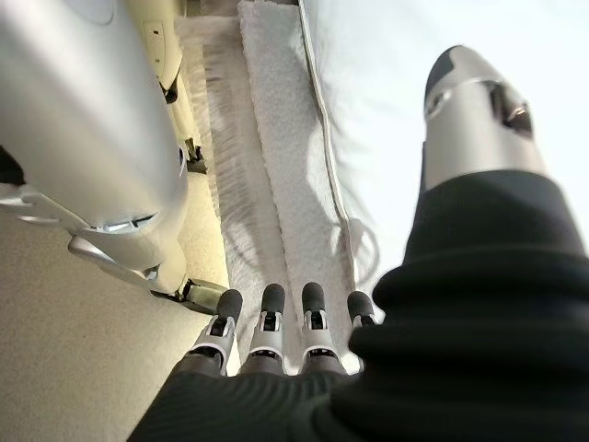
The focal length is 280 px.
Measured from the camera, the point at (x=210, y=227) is 61.0 cm away.
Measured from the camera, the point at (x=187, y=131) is 68.6 cm away.
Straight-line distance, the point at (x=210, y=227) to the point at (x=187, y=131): 26.1 cm.
